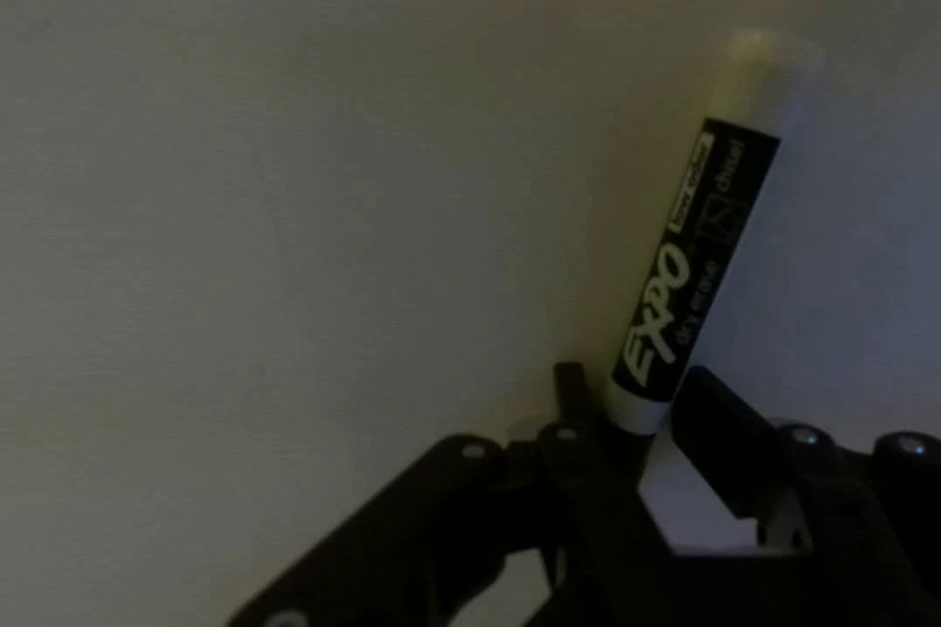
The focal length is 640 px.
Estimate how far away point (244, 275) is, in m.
0.17
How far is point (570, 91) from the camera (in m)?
0.15
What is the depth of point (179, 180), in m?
0.16
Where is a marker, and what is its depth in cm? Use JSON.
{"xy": [774, 62], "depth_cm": 13.8}
